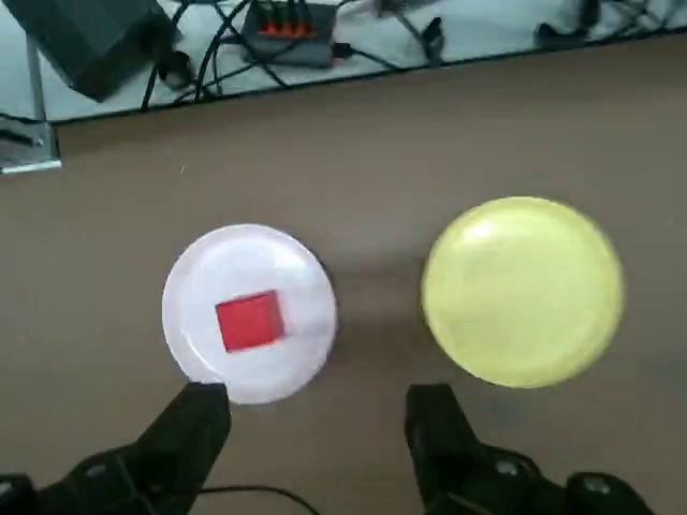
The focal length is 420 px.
Q: Which way should a virtual pan shift the view, left or right, so that the round yellow plate at pixel [523, 278] drifts toward the centre?
A: right
Q: Compared with the red cube at pixel [249, 319], is the round yellow plate at pixel [523, 278] the object that calls for a wider grip from the robot hand?
A: yes
Q: To photograph it on a seamless paper sweep, which of the round yellow plate at pixel [523, 278] or the red cube at pixel [249, 319] would need the longer sheet?
A: the round yellow plate
